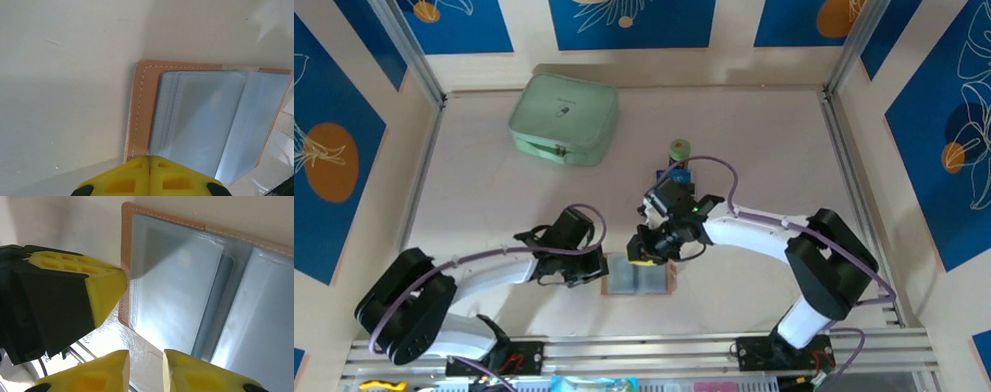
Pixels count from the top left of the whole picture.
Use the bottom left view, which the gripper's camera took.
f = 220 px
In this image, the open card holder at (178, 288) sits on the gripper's right.
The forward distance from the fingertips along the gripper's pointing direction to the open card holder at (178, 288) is 1.9 inches.
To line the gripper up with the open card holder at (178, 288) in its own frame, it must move 0.4 inches up.
